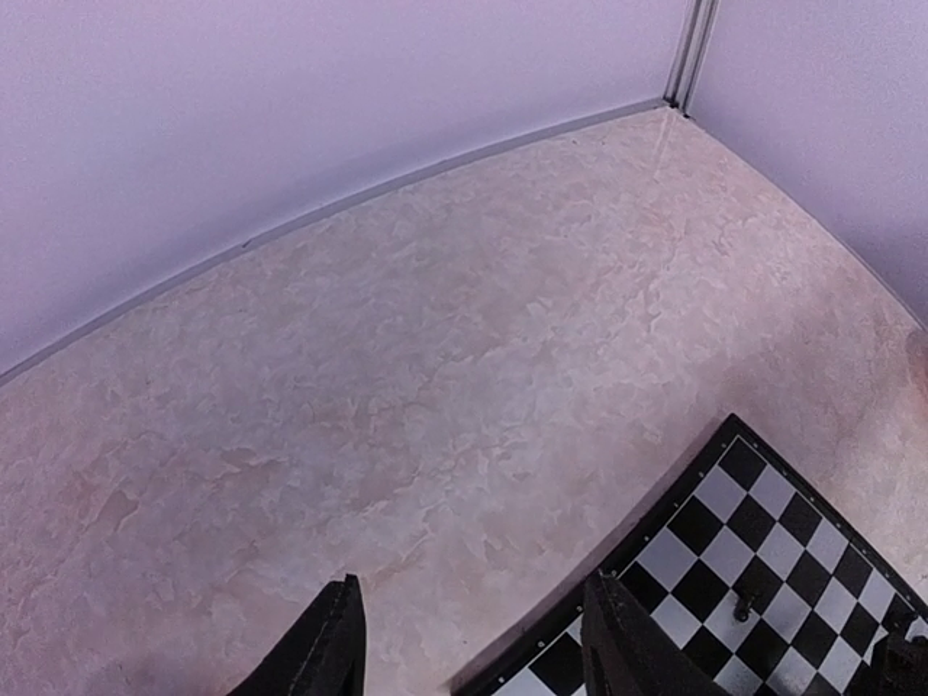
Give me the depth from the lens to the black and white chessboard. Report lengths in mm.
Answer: 279
